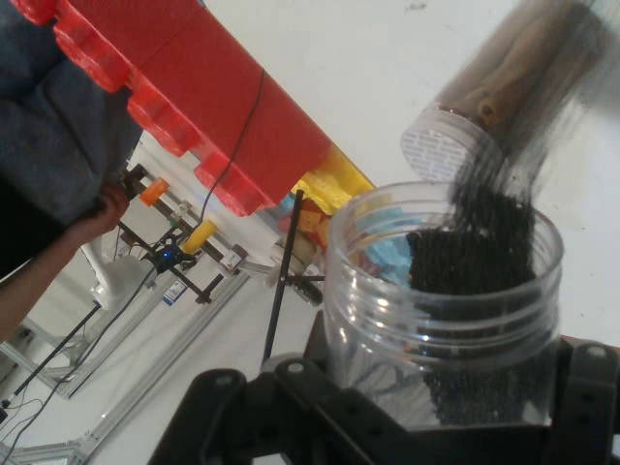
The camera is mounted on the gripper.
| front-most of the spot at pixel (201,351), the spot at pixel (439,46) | The spot at pixel (439,46). |
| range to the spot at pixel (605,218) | 18.7 inches. |
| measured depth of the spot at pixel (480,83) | 12.8 inches. |
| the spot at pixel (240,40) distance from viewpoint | 26.7 inches. |
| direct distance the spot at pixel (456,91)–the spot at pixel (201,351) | 94.0 inches. |
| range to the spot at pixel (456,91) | 12.9 inches. |
